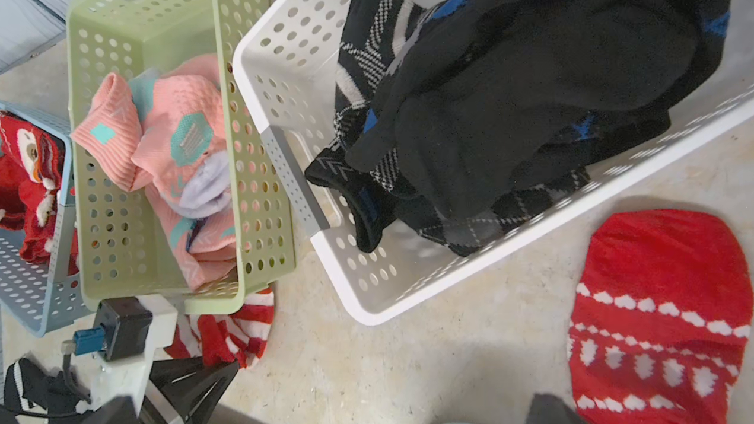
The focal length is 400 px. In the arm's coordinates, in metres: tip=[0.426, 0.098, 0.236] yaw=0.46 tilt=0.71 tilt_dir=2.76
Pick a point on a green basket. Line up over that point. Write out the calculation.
Green basket: at (194, 16)
Where the gripper would land: (490, 266)
Error right in the image ≈ -0.297 m
Error up in the image ≈ 0.224 m
Image right, in the arm's axes = (cos(yaw), sin(yaw)) = (cos(0.46), sin(0.46)) = (0.896, 0.444)
Image up, in the arm's axes = (-sin(yaw), cos(yaw)) = (-0.444, 0.896)
Move = error right * image right + error up * image up = -0.297 * (0.896, 0.444) + 0.224 * (-0.444, 0.896) = (-0.366, 0.069) m
Goal = tip + move = (0.426, 0.098) + (-0.366, 0.069) = (0.060, 0.167) m
Distance to move = sqrt((-0.366)^2 + 0.069^2) = 0.372 m
Lined up already (within 0.02 m)? 0.372 >= 0.02, so no
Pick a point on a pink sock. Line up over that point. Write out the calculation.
Pink sock: at (107, 133)
Where the gripper would land: (490, 266)
Error right in the image ≈ -0.291 m
Error up in the image ≈ 0.094 m
Image right, in the arm's axes = (cos(yaw), sin(yaw)) = (cos(0.46), sin(0.46)) = (0.896, 0.444)
Image up, in the arm's axes = (-sin(yaw), cos(yaw)) = (-0.444, 0.896)
Move = error right * image right + error up * image up = -0.291 * (0.896, 0.444) + 0.094 * (-0.444, 0.896) = (-0.302, -0.045) m
Goal = tip + move = (0.426, 0.098) + (-0.302, -0.045) = (0.124, 0.053) m
Distance to move = sqrt((-0.302)^2 + (-0.045)^2) = 0.305 m
Lined up already (within 0.02 m)? 0.305 >= 0.02, so no
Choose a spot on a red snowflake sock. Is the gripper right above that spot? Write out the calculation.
Red snowflake sock: at (665, 293)
Where the gripper would land: (490, 266)
Error right in the image ≈ 0.097 m
Error up in the image ≈ -0.005 m
Image right, in the arm's axes = (cos(yaw), sin(yaw)) = (cos(0.46), sin(0.46)) = (0.896, 0.444)
Image up, in the arm's axes = (-sin(yaw), cos(yaw)) = (-0.444, 0.896)
Move = error right * image right + error up * image up = 0.097 * (0.896, 0.444) + (-0.005) * (-0.444, 0.896) = (0.089, 0.039) m
Goal = tip + move = (0.426, 0.098) + (0.089, 0.039) = (0.515, 0.137) m
Distance to move = sqrt(0.089^2 + 0.039^2) = 0.097 m
Lined up (within 0.02 m)? 0.097 >= 0.02, so no
